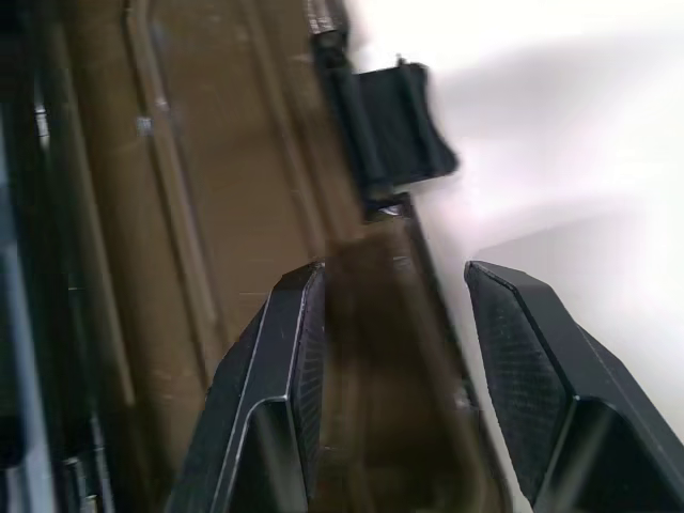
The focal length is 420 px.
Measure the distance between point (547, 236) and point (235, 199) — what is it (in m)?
0.078

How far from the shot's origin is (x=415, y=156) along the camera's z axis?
0.108 metres

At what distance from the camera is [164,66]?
10.7 cm

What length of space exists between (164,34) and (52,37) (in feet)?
0.111

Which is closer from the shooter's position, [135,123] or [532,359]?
[532,359]

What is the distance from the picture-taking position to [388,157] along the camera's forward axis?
10.9 centimetres

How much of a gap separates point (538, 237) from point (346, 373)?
0.058 m

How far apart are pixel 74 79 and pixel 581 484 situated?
134 millimetres

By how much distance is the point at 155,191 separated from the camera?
0.330ft

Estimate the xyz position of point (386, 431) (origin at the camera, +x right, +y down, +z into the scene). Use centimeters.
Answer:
(1.0, 3.8, 9.0)

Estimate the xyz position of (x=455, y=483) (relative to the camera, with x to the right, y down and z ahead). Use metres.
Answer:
(0.025, 0.048, 0.088)

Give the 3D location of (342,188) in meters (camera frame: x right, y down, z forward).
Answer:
(0.001, -0.017, 0.106)

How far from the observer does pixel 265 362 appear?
2.46 inches

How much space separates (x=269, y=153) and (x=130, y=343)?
5.4 centimetres

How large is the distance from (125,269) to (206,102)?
0.045m

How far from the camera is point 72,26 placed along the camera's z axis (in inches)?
4.68

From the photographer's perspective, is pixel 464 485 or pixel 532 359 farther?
pixel 464 485

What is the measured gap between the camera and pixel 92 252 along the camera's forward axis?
0.097 m

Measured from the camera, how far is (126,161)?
10.2 centimetres

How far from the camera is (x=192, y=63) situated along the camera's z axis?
0.113 m

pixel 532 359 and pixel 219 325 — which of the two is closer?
pixel 532 359
